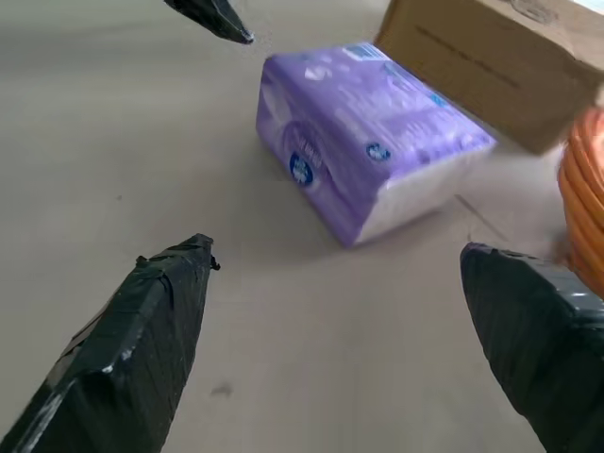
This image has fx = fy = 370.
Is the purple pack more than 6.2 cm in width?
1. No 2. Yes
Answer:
2. Yes
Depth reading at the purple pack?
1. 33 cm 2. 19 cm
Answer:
2. 19 cm
